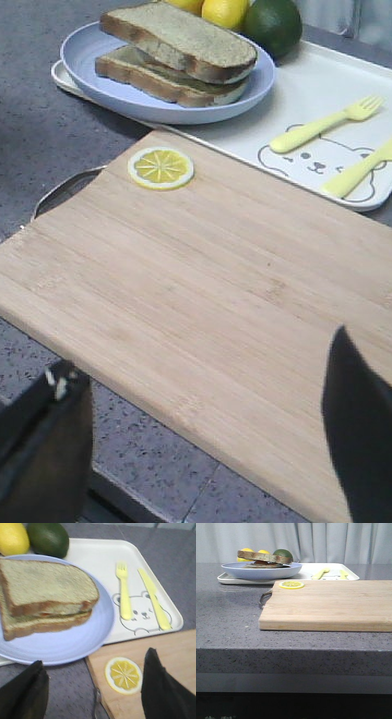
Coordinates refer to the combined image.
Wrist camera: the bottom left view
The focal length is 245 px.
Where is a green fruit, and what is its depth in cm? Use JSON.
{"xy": [48, 535], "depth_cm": 43.4}
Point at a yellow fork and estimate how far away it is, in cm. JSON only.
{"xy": [123, 590], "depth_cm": 47.6}
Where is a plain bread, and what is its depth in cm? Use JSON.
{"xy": [43, 585], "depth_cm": 34.0}
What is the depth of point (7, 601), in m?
0.302
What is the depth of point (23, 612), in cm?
30.4
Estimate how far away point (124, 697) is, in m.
0.334
